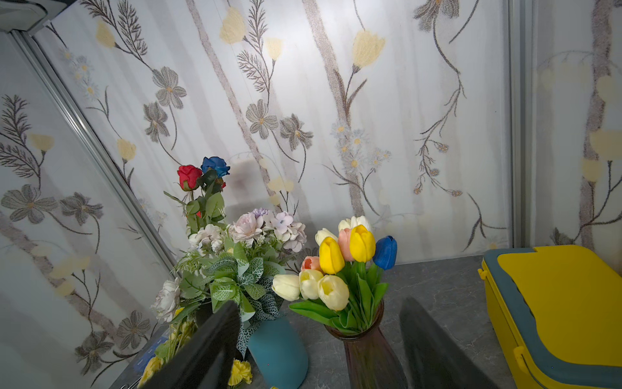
(1) Please report the distance between the lens and the spot at pixel (425,203).
1: 0.634 m
2: 0.149 m
3: 0.072 m
4: 0.308 m
Solution: 1
(2) Depth comparison between the spot at pixel (289,279) and the spot at pixel (68,361): which is farther?
1: the spot at pixel (68,361)
2: the spot at pixel (289,279)
Solution: 1
(3) Looking at this photo, what's the depth of the spot at pixel (437,265)?
1: 0.088 m
2: 0.329 m
3: 0.170 m
4: 0.636 m
Solution: 4
(4) Estimate depth: the spot at pixel (56,145).
1: 0.188 m
2: 0.357 m
3: 0.676 m
Solution: 3
